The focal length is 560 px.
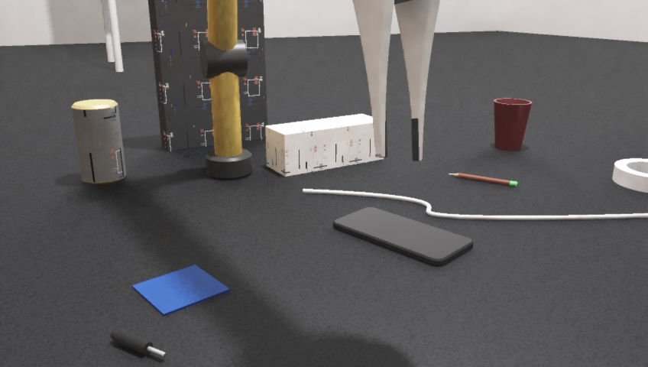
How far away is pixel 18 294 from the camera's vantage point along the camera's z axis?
0.54 m

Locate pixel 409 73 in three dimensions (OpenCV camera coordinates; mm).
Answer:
(64, -83, 422)

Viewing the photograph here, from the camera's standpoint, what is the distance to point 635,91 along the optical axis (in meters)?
1.71

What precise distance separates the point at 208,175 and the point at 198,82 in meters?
0.23

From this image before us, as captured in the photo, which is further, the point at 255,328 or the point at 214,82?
the point at 214,82

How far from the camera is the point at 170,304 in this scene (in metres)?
0.52

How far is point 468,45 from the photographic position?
3.32 metres

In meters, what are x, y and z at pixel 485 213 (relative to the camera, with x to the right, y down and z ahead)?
(0.215, 0.040, 0.744)

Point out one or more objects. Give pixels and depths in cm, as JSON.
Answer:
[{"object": "plug", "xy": [135, 343], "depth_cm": 45.0}, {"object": "phone", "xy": [404, 235], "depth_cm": 65.5}]

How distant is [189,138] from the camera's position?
105.6 centimetres

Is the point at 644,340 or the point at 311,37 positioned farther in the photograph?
the point at 311,37

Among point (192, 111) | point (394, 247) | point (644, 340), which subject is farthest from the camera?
point (192, 111)

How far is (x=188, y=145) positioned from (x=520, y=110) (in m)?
0.62

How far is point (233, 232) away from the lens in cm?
68.7

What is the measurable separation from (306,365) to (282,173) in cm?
49.6

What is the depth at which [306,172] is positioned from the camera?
2.999 feet

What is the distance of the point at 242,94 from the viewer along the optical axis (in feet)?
3.55

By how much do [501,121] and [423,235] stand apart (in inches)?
18.31
